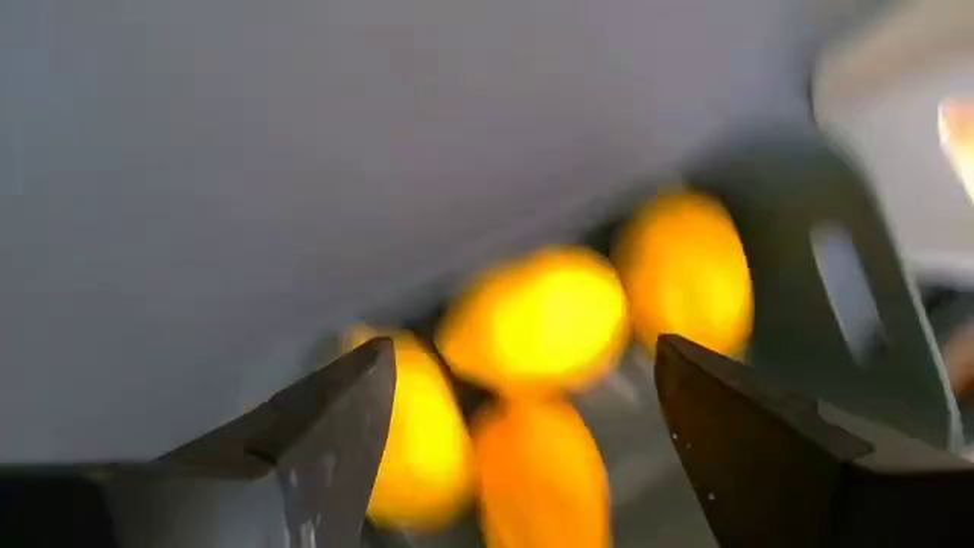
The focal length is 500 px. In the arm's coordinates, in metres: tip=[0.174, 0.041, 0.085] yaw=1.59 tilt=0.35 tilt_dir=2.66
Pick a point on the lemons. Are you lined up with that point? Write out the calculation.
Lemons: at (531, 318)
Spot straight below the gripper: (487, 319)
Gap right in the picture ≈ 0.015 m
Gap up in the picture ≈ 0.000 m
Picture right, in the arm's axes = (cos(yaw), sin(yaw)) = (cos(1.59), sin(1.59)) = (-0.019, 1.000)
Picture up, in the arm's axes = (-sin(yaw), cos(yaw)) = (-1.000, -0.019)
Move = gap right × picture right + gap up × picture up = 0.015 × (-0.019, 1.000) + 0.000 × (-1.000, -0.019) = (0.000, 0.015) m
New position = tip + move = (0.174, 0.041) + (0.000, 0.015) = (0.174, 0.056) m
Length of the move = √(0.000² + 0.015²) = 0.015 m
Lined up (within 0.02 m)? 0.015 < 0.02, so yes
